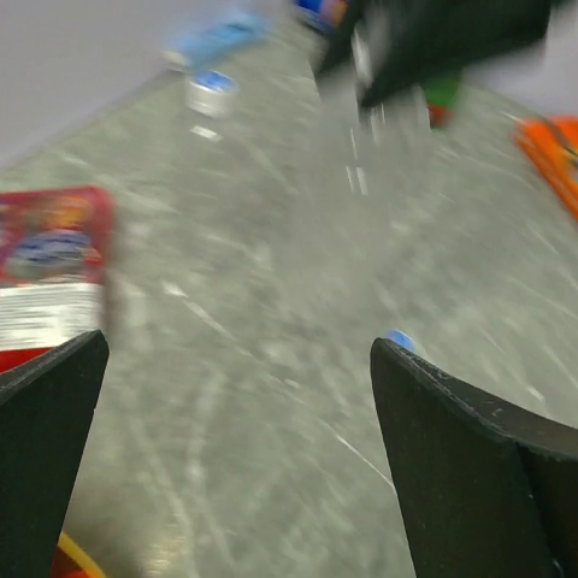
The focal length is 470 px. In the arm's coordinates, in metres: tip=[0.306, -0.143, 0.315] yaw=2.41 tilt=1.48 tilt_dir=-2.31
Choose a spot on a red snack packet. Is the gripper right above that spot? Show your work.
Red snack packet: at (9, 277)
Where the gripper would land: (238, 511)
Offset right in the picture ≈ -0.222 m
Offset up in the picture ≈ 0.188 m
Picture right, in the arm's axes = (cos(yaw), sin(yaw)) = (cos(2.41), sin(2.41)) = (-0.744, 0.668)
Picture up, in the arm's axes = (-sin(yaw), cos(yaw)) = (-0.668, -0.744)
Move = offset right × picture right + offset up × picture up = -0.222 × (-0.744, 0.668) + 0.188 × (-0.668, -0.744) = (0.040, -0.288) m
Target = tip + move = (0.306, -0.143) + (0.040, -0.288) = (0.346, -0.431) m
Distance to move = √(0.040² + (-0.288)²) = 0.291 m
Lined up (within 0.02 m)? 0.291 ≥ 0.02, so no
